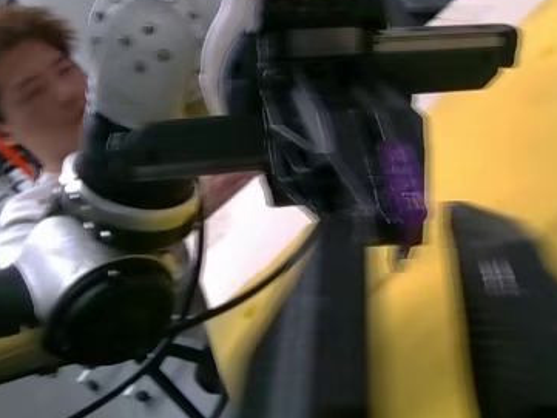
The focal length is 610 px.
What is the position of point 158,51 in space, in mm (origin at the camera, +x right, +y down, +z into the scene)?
(-48, -64, 248)

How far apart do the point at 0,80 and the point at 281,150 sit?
2.718 feet

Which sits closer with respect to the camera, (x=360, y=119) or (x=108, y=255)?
(x=360, y=119)

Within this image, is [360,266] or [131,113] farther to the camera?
[131,113]

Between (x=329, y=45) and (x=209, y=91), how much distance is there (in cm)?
5.0

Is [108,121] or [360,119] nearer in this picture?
[360,119]

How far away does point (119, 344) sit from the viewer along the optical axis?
0.307 meters

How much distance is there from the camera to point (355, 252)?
0.078 metres

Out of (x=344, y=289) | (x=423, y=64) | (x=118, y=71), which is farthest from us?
(x=118, y=71)

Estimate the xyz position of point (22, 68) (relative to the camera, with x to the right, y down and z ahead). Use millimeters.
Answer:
(-352, -195, 872)

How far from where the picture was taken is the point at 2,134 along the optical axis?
2.999 ft

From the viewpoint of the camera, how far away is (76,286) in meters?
0.294

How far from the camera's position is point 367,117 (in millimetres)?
133

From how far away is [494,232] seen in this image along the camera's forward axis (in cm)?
8.3

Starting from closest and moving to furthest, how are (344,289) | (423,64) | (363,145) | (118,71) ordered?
1. (344,289)
2. (363,145)
3. (423,64)
4. (118,71)

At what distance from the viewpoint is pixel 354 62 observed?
16.2 cm

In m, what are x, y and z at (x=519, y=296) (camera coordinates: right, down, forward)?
(0.028, 0.010, 0.070)

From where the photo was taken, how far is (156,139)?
0.541 feet

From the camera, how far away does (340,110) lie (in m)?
0.139

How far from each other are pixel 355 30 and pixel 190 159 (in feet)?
0.188

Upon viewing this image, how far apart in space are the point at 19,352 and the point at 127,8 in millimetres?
168

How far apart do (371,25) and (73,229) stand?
0.697 feet

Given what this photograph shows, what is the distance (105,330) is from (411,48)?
0.207 m
